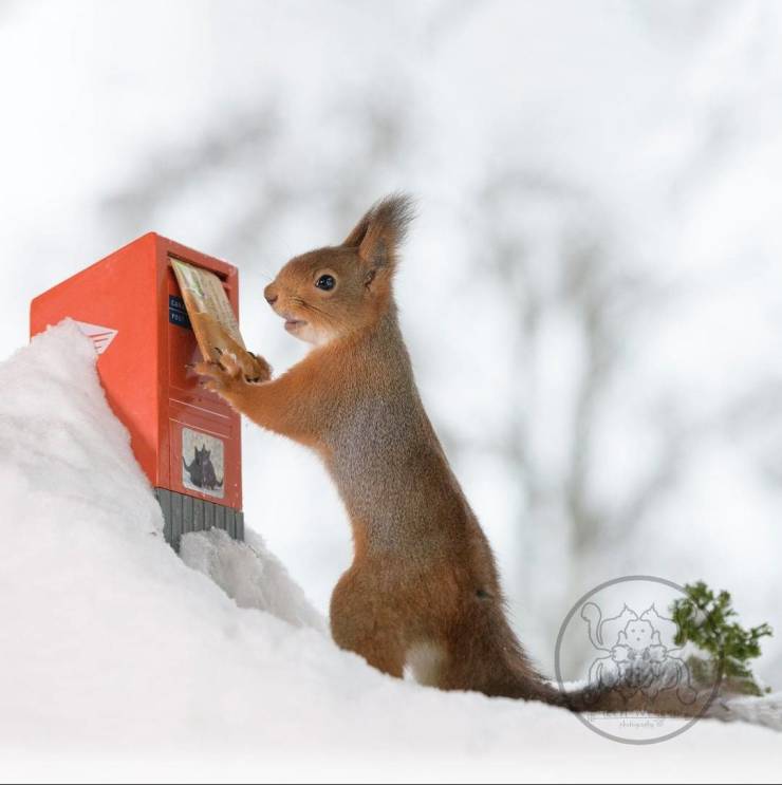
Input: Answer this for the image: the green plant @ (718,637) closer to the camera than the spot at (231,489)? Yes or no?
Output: Yes
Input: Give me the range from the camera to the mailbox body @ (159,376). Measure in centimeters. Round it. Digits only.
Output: 81
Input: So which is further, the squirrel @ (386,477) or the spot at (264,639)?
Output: squirrel @ (386,477)
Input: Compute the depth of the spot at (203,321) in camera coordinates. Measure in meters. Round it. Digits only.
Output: 0.81
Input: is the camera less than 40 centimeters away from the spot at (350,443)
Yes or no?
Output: No
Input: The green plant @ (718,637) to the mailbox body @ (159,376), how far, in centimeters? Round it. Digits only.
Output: 29
